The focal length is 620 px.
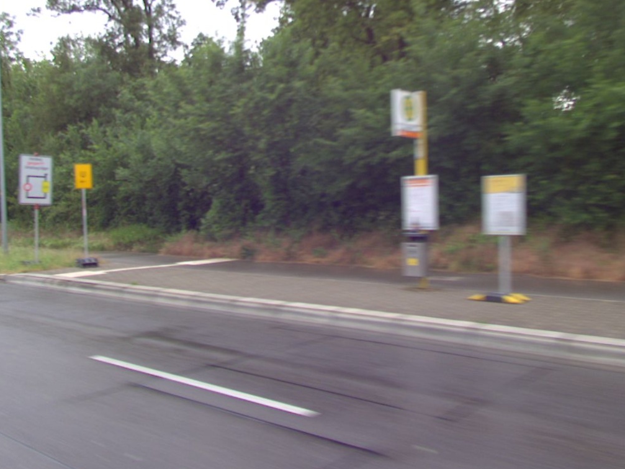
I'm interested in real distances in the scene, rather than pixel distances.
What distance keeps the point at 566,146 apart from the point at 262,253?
8.15 metres

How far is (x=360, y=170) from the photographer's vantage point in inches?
629

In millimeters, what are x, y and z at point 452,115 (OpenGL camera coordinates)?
(3211, 2687, -14392)

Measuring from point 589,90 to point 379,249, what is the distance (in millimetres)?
6031

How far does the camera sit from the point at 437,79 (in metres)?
14.1

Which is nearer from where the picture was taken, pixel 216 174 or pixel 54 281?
pixel 54 281

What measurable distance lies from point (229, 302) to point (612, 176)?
8394 millimetres

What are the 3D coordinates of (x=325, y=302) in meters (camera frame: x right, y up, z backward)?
(0.18, -0.99, -9.36)

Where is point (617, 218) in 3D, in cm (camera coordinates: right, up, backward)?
(658, 33, -1371)

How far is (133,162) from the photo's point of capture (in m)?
23.0

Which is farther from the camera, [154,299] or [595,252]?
[595,252]

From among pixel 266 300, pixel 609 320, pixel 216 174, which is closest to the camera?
pixel 609 320

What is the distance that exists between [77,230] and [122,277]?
14.8 m

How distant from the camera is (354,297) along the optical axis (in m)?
9.68

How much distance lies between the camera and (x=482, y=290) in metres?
10.4

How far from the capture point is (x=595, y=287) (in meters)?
11.5

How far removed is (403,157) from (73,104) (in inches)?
959

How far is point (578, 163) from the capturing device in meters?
13.9

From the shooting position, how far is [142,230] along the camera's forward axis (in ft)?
77.7

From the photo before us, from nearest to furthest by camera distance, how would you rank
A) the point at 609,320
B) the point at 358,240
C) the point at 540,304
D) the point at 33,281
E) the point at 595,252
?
the point at 609,320 < the point at 540,304 < the point at 595,252 < the point at 33,281 < the point at 358,240

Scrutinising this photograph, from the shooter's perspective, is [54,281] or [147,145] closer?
[54,281]

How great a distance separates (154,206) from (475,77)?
14037 mm

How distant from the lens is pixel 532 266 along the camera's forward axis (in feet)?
41.6
